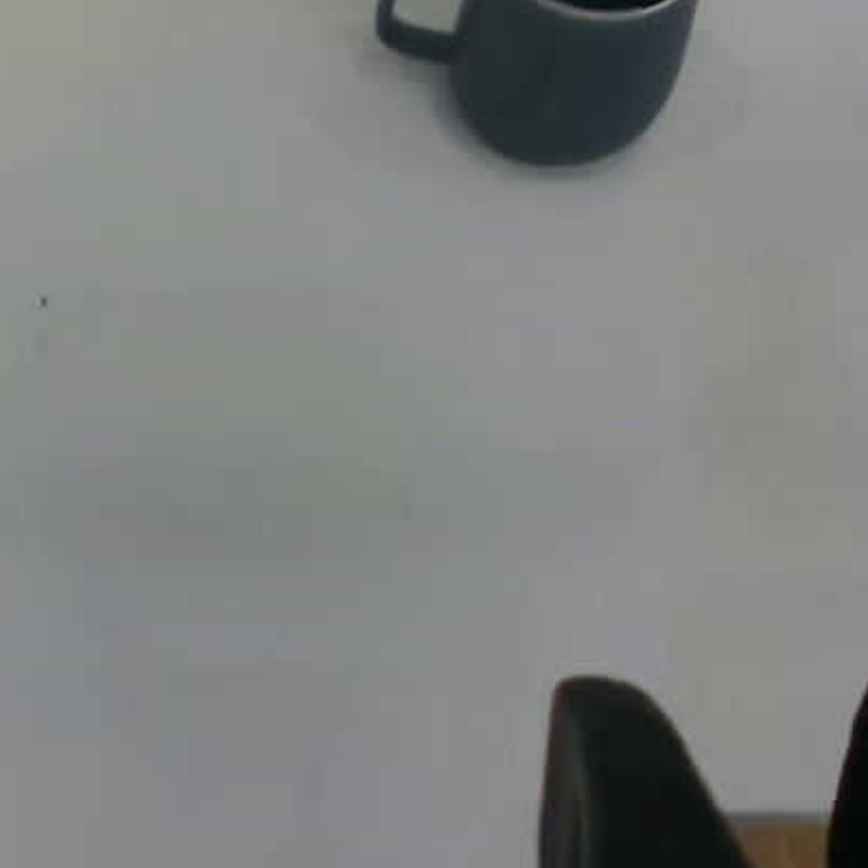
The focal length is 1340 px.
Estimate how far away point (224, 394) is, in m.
0.535
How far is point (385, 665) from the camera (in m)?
0.484
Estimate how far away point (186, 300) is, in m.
0.555
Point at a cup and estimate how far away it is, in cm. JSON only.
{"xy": [565, 47], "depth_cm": 52.1}
